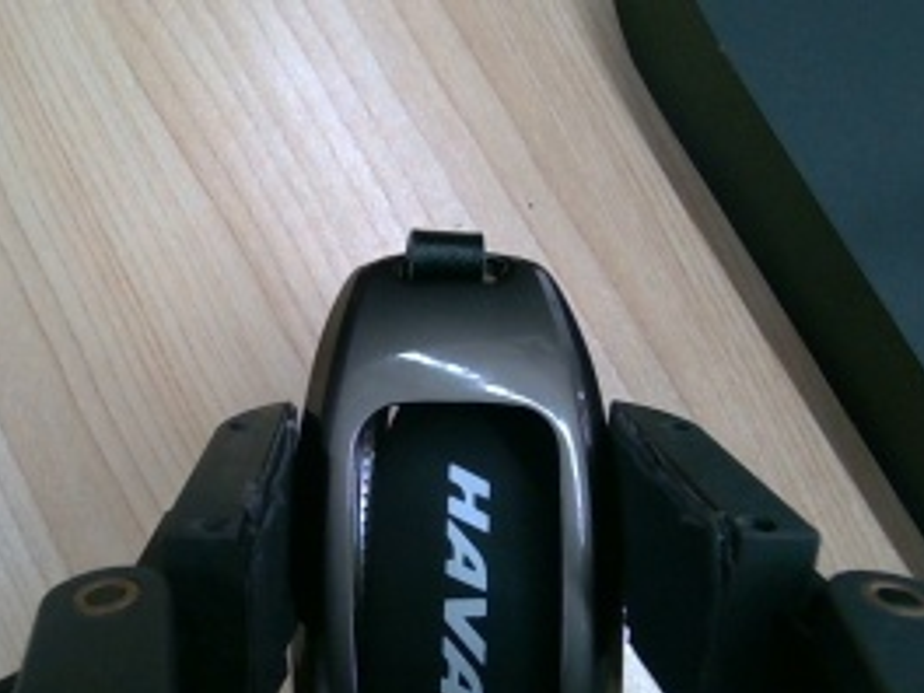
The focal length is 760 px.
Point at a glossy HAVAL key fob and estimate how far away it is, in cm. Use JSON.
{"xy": [456, 652], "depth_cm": 8.7}
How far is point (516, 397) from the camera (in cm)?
9.0
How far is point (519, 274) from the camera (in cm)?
10.0
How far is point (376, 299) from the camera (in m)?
0.097
